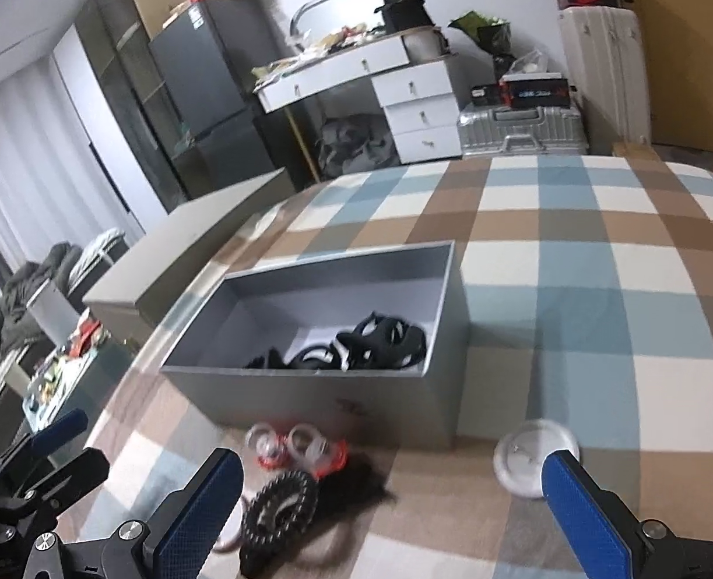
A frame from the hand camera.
> Which is at less depth: the surface at (271, 312) or the surface at (262, 531)?
the surface at (262, 531)
> camera to the surface at (232, 470) distance pls
9.5 cm
> Where in the image can you see the open grey box?
(325, 404)
